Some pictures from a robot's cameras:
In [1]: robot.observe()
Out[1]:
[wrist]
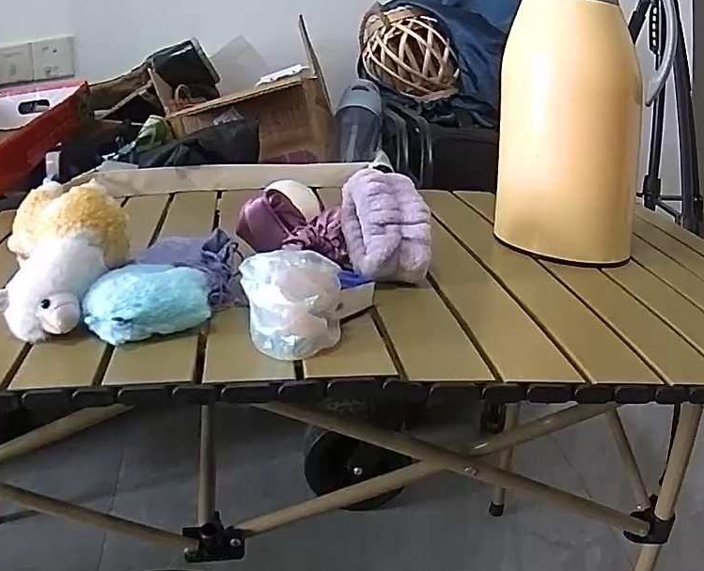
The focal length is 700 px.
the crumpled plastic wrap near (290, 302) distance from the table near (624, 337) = 25 cm
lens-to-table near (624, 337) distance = 49 cm
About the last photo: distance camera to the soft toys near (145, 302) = 43 cm
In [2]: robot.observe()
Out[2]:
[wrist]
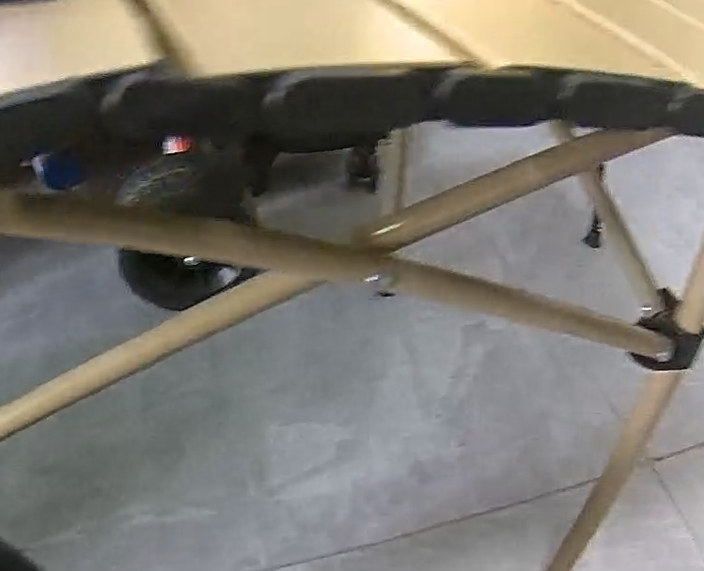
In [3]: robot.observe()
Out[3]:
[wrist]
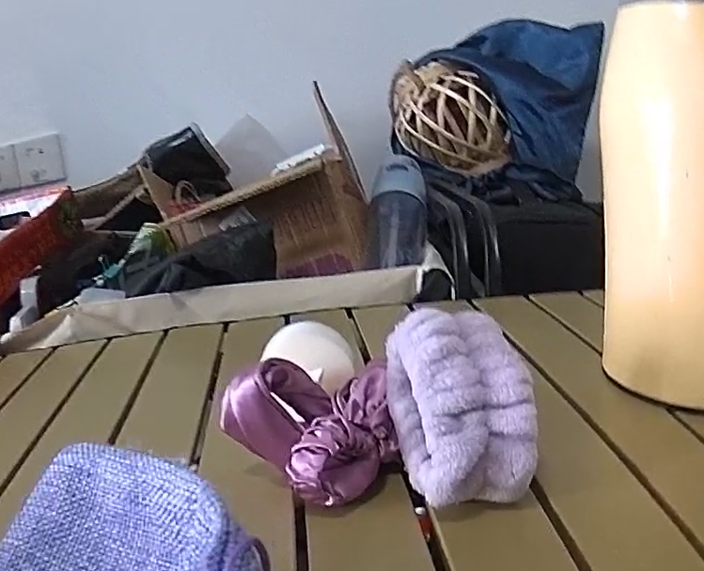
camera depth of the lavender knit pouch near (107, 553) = 16 cm
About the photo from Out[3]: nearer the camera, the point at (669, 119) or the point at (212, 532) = The point at (212, 532)
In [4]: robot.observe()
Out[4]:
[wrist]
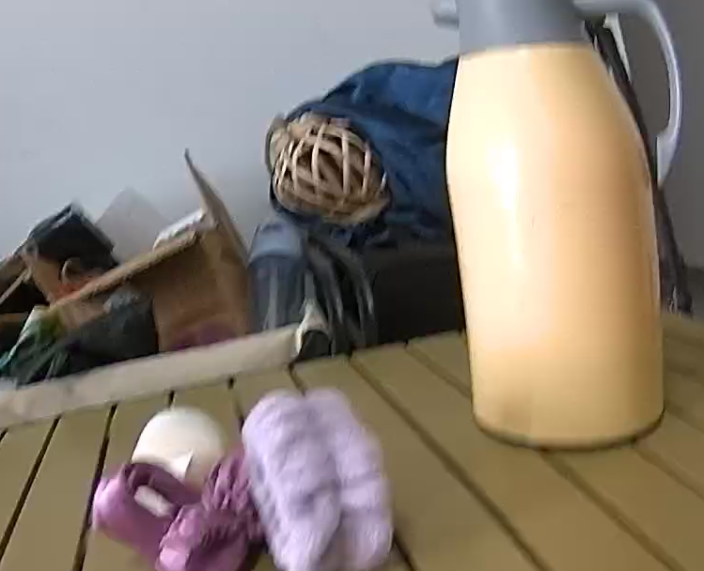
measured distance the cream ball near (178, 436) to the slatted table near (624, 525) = 27 cm
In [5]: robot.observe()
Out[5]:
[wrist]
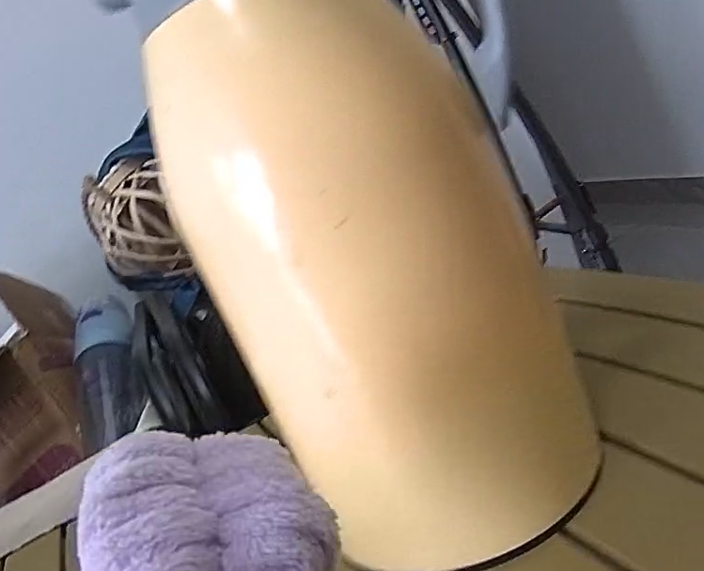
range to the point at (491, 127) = 28 cm
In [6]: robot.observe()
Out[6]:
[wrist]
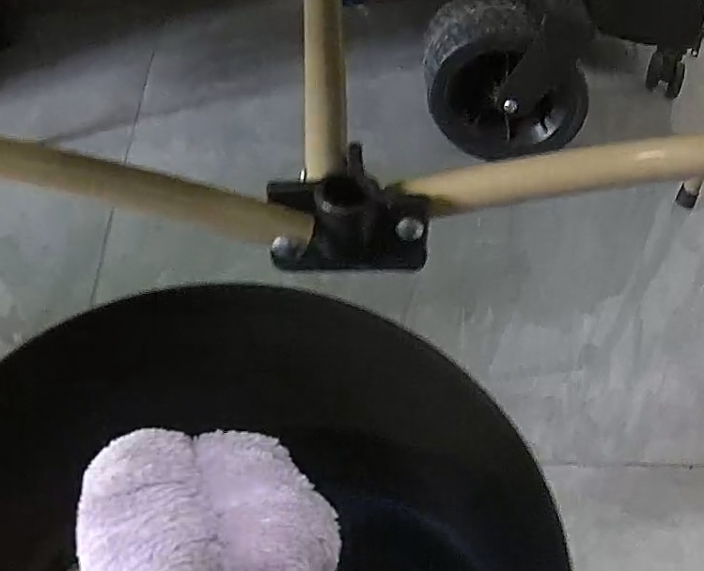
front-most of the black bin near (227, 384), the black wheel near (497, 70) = The black bin
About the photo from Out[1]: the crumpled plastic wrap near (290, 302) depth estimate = 41 cm
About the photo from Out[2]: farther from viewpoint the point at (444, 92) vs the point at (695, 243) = The point at (695, 243)
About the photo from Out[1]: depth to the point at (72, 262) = 45 cm
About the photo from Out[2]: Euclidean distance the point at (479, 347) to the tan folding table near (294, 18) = 69 cm
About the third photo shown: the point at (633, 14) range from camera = 40 cm
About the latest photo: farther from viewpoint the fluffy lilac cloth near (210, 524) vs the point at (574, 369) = The point at (574, 369)
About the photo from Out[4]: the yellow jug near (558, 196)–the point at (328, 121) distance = 76 cm
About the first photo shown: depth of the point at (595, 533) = 103 cm
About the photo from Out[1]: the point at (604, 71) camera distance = 59 cm
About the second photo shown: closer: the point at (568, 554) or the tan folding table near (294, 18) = The tan folding table near (294, 18)
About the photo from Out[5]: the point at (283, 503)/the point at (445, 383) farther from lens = The point at (445, 383)
